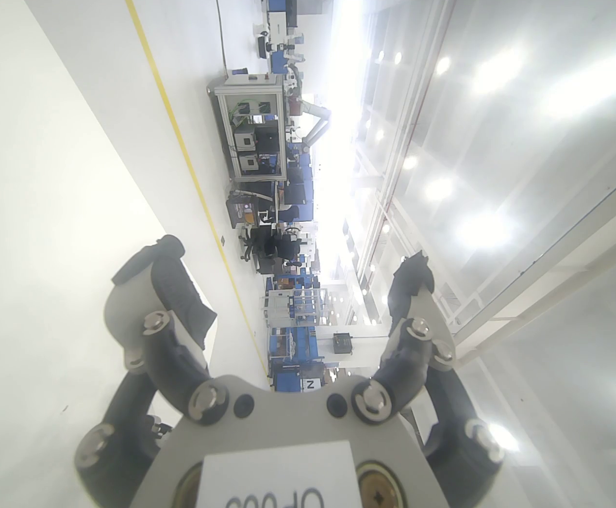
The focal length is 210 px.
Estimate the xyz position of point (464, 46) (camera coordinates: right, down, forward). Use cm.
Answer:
(269.6, -360.6, 388.3)

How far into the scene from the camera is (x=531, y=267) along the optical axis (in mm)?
3339

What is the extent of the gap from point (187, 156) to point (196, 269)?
1.066m

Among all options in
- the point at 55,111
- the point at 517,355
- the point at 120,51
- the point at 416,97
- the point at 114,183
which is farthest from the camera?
the point at 416,97

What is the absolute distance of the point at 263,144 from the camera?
10.211 ft

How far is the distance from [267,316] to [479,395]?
4597 mm

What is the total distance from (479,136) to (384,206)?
9.076 feet

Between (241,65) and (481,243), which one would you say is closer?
(241,65)

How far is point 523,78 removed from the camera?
3.132 meters

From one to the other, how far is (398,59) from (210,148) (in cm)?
522.9

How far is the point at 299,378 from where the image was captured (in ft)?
19.174

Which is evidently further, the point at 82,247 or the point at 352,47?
the point at 352,47

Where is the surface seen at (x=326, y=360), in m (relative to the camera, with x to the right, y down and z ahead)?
(0.482, 2.954, 6.091)

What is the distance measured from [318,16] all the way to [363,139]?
2832mm

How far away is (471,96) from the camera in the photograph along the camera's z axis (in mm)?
3869

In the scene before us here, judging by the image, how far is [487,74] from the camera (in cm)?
357.2

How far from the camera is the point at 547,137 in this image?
2.991 meters

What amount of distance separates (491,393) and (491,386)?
0.369 feet

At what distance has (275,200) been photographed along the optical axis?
3.313 m

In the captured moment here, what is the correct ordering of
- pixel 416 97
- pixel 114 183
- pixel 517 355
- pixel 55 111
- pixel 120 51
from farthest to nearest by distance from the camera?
1. pixel 416 97
2. pixel 517 355
3. pixel 120 51
4. pixel 114 183
5. pixel 55 111

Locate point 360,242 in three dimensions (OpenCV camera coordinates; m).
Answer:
(1.745, -0.382, 7.380)

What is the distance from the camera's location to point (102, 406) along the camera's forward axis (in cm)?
35.7

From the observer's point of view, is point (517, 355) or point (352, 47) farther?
point (352, 47)
